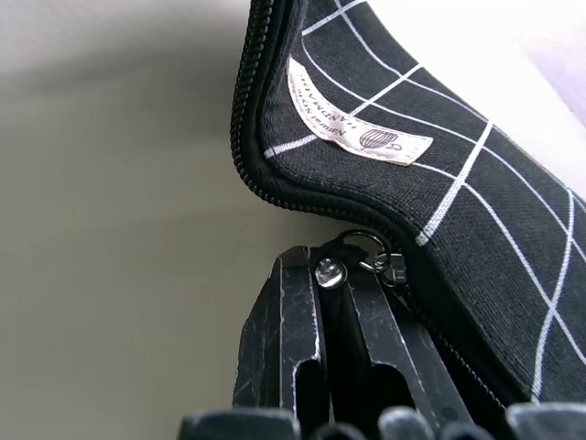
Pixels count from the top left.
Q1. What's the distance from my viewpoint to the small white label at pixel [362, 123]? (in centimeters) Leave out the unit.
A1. 10.6

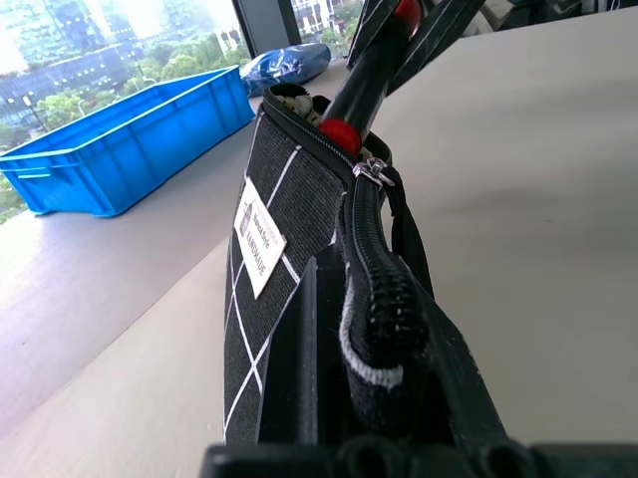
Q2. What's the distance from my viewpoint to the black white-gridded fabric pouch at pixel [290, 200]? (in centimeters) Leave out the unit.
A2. 12.6

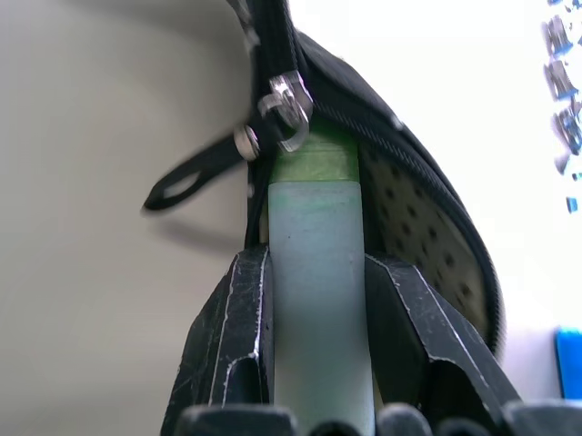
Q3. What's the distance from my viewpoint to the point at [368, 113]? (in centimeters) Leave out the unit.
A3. 9.2

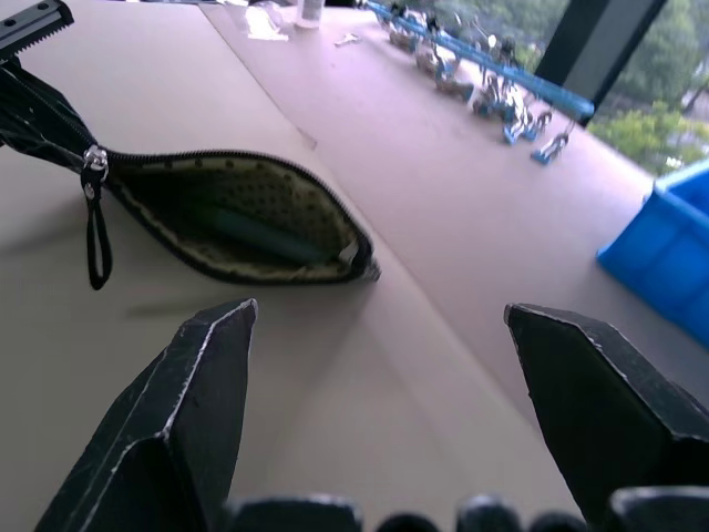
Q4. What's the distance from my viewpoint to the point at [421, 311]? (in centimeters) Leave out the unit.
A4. 26.9

